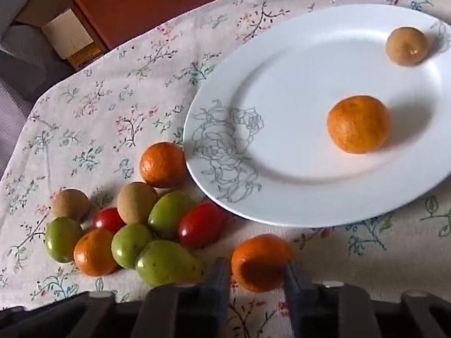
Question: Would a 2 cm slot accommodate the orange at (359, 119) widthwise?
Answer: No

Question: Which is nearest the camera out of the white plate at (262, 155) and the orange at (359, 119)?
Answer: The orange

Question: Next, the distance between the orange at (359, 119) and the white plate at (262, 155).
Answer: 2.8 in

